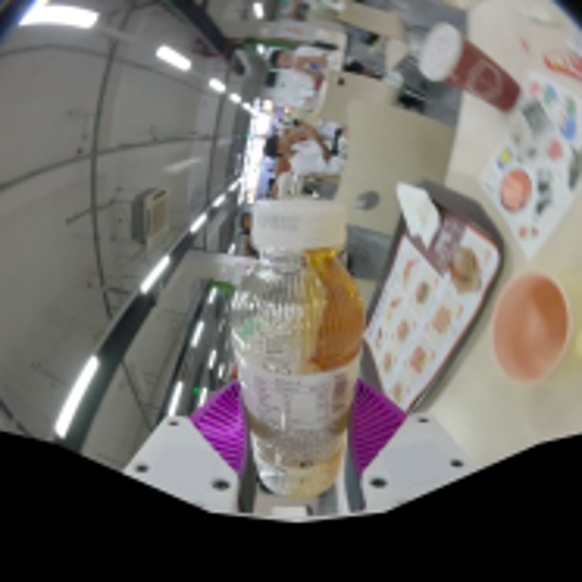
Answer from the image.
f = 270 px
Does the gap between the lens and the surface at (226, 117) exceed 3 meters?
[1] Yes
[2] No
=> 1
Quick one: depth of the surface at (286, 98)?
[1] 6.22 meters
[2] 1.56 meters
[3] 12.42 meters
[4] 3.11 meters
=> 1
Say the depth of the surface at (345, 48).
[1] 5.60 meters
[2] 2.20 meters
[3] 3.51 meters
[4] 1.38 meters
=> 4
what depth is the surface at (154, 73) at
[1] 1.64 meters
[2] 3.16 meters
[3] 0.44 meters
[4] 0.85 meters
=> 2
